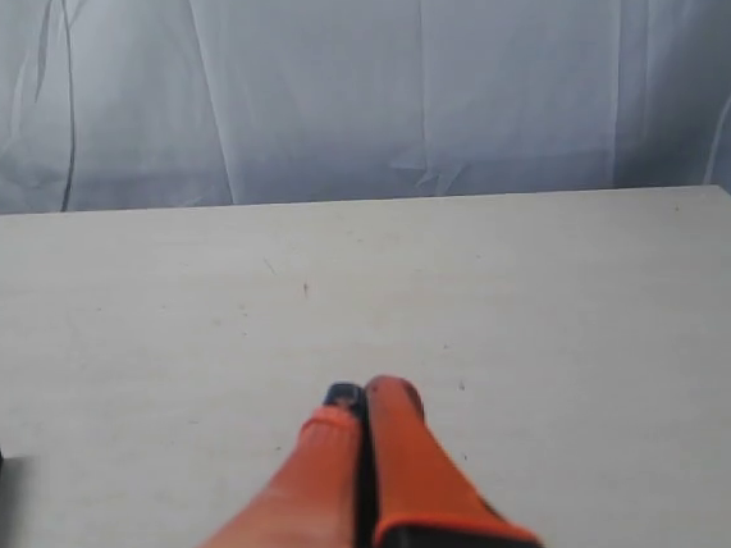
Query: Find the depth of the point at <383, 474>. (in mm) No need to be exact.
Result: About 89mm from the camera.
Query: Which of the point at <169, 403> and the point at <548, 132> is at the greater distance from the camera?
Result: The point at <548, 132> is the more distant one.
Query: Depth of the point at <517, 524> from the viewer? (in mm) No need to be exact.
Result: Somewhere near 347mm.
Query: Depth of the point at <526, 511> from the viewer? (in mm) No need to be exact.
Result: Approximately 354mm.
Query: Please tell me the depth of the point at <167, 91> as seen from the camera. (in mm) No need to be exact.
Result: Looks like 726mm.
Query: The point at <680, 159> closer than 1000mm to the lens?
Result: Yep.
